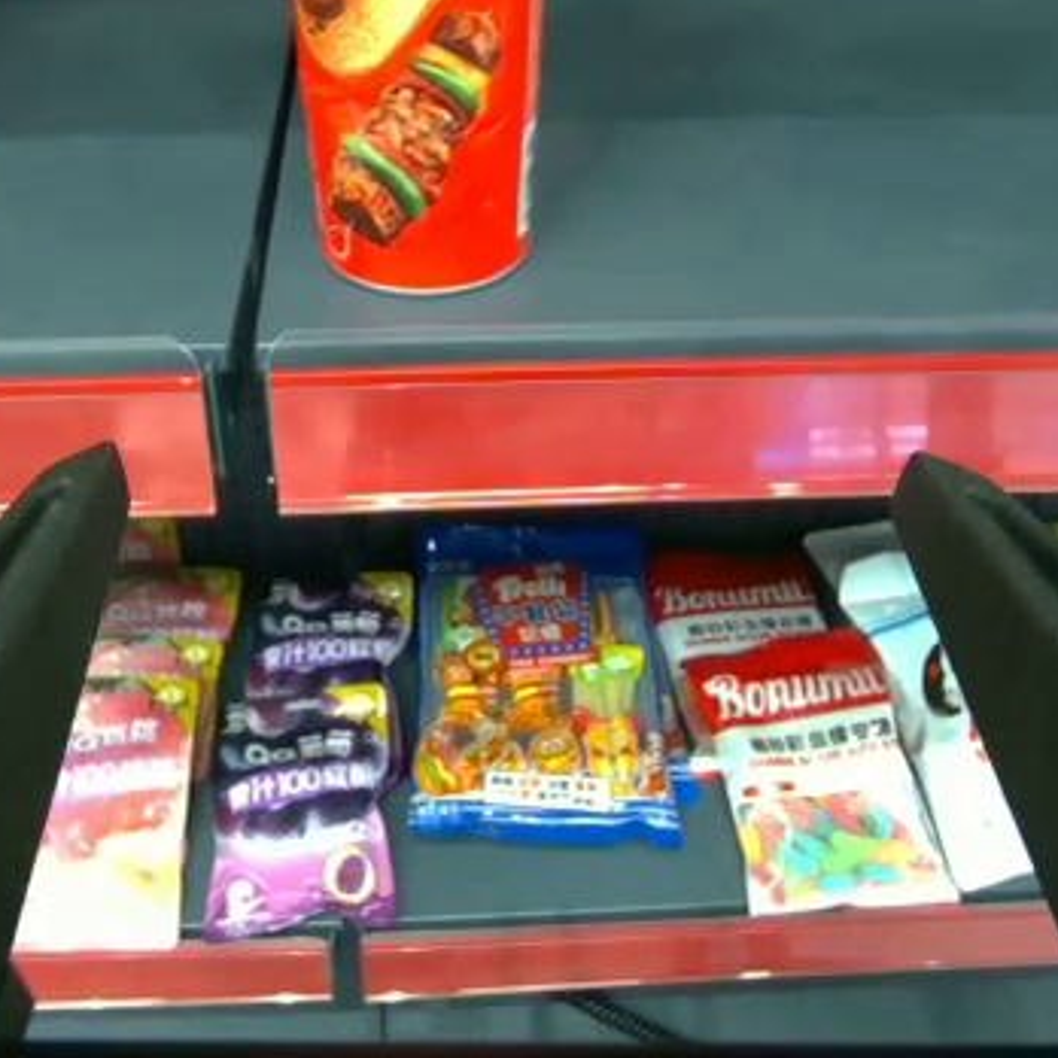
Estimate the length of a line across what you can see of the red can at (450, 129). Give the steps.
Physical size ≈ 6.1 cm
Edges: (308, 129), (533, 129)
Size in the image = 533 - 308 = 225 px
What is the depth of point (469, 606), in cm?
67.5
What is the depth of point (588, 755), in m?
0.61
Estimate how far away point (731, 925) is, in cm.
57.8
